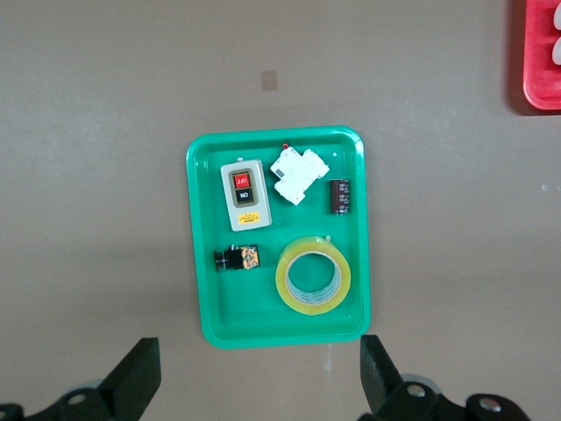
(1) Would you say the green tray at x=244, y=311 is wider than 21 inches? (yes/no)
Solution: no
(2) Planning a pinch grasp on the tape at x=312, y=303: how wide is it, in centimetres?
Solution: 10.9 centimetres
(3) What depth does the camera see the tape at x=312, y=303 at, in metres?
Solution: 0.507 metres
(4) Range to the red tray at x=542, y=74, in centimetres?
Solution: 50.8 centimetres
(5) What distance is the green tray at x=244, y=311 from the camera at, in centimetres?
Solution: 55.4 centimetres
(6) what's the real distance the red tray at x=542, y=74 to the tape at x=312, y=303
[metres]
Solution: 0.488 metres
